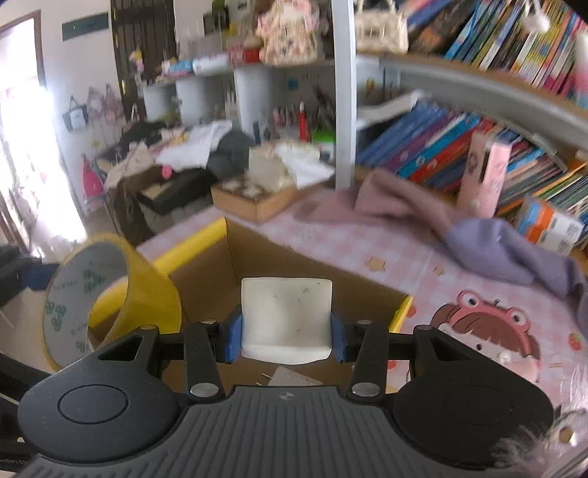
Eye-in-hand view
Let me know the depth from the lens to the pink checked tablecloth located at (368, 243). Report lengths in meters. roughly 0.464 meters
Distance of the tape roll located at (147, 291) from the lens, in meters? roughly 0.115 meters
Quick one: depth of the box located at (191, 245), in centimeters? roughly 30.0 centimeters
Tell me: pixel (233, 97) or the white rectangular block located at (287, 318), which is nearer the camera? the white rectangular block located at (287, 318)
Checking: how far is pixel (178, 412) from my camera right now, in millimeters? roughly 46 millimeters
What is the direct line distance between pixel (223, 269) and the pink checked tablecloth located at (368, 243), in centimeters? roughly 25.3 centimeters
